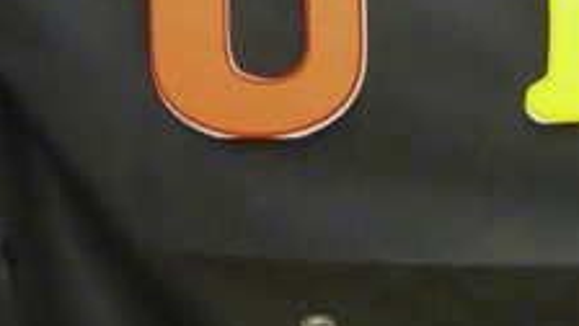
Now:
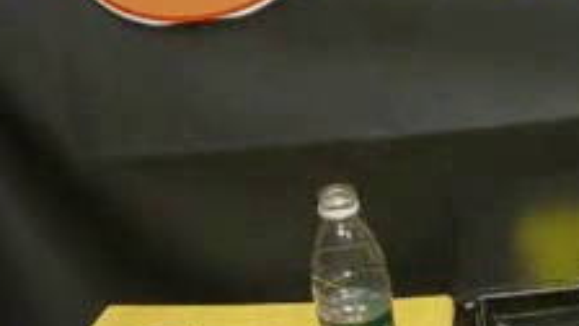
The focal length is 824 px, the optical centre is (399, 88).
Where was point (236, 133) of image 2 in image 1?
[285, 243]
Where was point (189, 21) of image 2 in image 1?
[250, 138]
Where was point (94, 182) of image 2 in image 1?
[154, 269]
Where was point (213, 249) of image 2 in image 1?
out of view
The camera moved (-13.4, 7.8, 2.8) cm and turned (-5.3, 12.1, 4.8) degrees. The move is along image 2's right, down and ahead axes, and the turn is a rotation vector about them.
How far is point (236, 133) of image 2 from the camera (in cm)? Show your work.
In image 1: (285, 243)
Lens distortion: too large to triangulate
Depth by eye ≈ 82.6 cm
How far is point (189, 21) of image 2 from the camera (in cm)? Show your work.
In image 1: (250, 138)
Lens distortion: too large to triangulate
Depth by eye ≈ 82.0 cm
